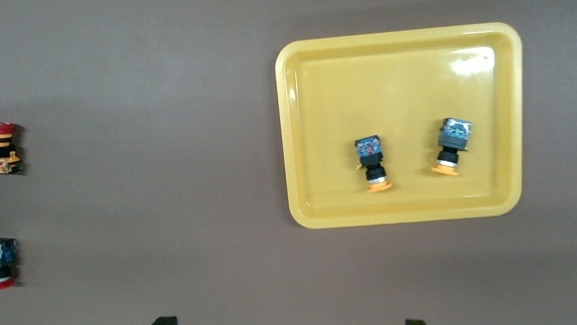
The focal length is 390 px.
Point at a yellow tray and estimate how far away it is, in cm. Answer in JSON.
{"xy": [391, 86], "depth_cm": 55.2}
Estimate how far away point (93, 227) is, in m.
0.607
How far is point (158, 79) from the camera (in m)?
0.564
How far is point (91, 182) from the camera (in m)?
0.595
